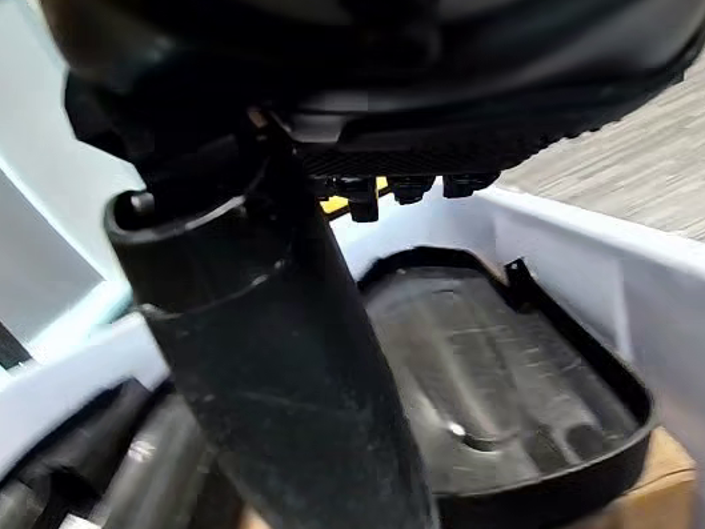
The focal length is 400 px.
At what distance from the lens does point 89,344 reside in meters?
0.395

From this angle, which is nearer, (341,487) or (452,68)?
(452,68)

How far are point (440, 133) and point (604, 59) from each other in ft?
0.072

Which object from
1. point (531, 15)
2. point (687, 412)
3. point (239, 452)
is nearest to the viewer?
point (531, 15)

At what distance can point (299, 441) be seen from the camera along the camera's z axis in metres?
0.066

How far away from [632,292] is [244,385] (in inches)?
6.52

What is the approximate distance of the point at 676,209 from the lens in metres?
0.849

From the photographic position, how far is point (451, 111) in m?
0.056

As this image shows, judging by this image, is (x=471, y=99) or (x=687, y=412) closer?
(x=471, y=99)

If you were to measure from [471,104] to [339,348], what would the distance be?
4.1cm

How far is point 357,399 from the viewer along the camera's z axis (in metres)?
0.067

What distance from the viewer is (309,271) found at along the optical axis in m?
0.061

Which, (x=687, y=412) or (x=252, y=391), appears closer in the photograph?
(x=252, y=391)

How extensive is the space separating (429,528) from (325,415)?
41mm

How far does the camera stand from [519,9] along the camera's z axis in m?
0.045

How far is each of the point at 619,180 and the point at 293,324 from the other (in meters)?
1.232

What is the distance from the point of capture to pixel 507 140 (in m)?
0.063

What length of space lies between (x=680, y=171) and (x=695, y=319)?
42.74 inches

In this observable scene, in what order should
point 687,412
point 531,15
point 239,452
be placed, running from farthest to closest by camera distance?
point 687,412 → point 239,452 → point 531,15

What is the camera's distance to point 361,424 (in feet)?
0.223

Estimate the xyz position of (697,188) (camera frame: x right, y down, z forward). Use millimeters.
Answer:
(774, -170, 874)

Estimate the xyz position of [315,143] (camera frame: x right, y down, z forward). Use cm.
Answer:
(-0.6, -1.9, 6.2)

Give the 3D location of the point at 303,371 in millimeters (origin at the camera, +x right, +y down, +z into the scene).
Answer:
(-8, 17, 63)
